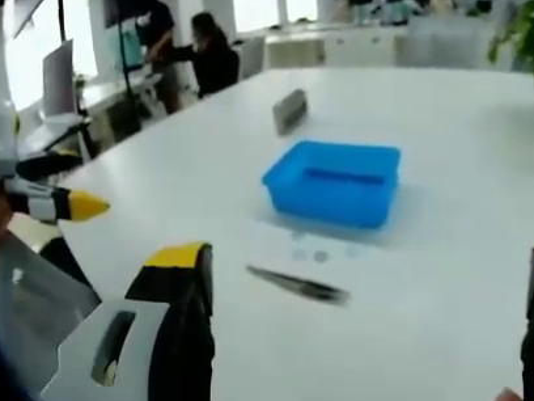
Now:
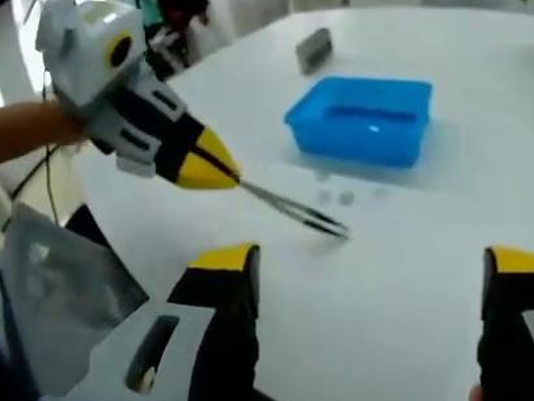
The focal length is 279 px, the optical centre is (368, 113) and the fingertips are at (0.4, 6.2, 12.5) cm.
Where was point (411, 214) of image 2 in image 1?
[382, 271]
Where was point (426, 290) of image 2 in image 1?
[398, 341]
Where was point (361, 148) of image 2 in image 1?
[334, 210]
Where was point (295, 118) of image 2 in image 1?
[271, 180]
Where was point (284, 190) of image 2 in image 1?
[260, 247]
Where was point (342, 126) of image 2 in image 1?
[316, 188]
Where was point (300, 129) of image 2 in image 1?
[276, 190]
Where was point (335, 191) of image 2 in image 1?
[310, 250]
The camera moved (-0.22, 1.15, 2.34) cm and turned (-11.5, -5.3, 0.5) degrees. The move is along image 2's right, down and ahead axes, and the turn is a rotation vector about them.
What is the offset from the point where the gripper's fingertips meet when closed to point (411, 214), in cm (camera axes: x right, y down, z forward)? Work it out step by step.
Same point in image 1: (382, 271)
Lens distortion: too large to triangulate
Depth: about 26.0 cm
Right of the camera: about 4.2 cm
Down from the camera: about 9.9 cm
From the fingertips = (right, down, depth) - fingertips = (4.2, 9.9, 26.0) - (0.4, 6.2, 12.5) = (3.8, 3.7, 13.5) cm
Between the fingers? no
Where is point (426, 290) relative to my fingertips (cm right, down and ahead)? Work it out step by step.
Same point in image 1: (398, 341)
Lens distortion: too large to triangulate
Depth: about 19.0 cm
Right of the camera: about 4.6 cm
Down from the camera: about 14.3 cm
From the fingertips = (right, down, depth) - fingertips = (4.6, 14.3, 19.0) - (0.4, 6.2, 12.5) = (4.2, 8.1, 6.5) cm
Between the fingers? no
